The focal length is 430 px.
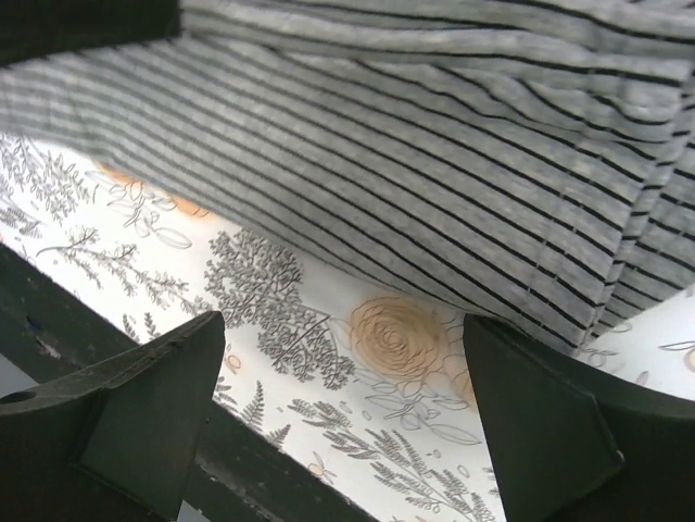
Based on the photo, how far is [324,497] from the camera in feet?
0.768

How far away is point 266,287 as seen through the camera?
0.185m

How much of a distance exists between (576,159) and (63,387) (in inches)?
4.84

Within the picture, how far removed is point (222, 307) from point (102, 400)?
0.126 meters

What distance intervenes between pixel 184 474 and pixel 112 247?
143mm

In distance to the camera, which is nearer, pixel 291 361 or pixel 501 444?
pixel 501 444

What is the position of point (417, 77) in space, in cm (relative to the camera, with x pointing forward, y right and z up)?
(11.6, 1.9, 5.1)

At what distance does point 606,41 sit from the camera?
0.098m

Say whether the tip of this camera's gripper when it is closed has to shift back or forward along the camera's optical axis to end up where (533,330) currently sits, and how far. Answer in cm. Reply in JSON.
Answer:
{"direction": "back", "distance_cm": 3.4}

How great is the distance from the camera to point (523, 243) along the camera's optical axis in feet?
0.361

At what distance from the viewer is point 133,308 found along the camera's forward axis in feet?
0.758

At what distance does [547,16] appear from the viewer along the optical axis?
10.1 cm

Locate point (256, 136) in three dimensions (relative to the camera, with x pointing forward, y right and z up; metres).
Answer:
(0.138, -0.030, 0.042)

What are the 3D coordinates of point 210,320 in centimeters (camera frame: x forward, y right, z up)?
(13.3, -4.3, -1.7)

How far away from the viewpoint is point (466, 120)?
114mm

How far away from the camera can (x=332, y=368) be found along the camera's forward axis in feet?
0.620

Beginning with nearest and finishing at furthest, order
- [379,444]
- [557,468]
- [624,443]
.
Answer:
1. [624,443]
2. [557,468]
3. [379,444]

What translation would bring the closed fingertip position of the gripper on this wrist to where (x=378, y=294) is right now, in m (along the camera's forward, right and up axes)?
(0.014, 0.013, 0.008)

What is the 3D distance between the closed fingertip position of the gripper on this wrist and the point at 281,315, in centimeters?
4.8

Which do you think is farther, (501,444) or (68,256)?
(68,256)

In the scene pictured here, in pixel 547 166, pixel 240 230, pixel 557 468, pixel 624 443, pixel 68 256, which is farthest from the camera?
pixel 68 256

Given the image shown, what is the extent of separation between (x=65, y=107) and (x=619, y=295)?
0.660 feet

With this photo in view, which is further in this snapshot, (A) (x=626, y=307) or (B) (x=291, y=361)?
(B) (x=291, y=361)

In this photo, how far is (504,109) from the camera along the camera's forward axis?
0.109 metres

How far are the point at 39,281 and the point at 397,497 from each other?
245 millimetres

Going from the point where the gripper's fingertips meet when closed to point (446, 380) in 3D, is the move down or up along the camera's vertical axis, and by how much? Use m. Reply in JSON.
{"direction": "down", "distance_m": 0.026}

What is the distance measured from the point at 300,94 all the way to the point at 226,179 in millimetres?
41
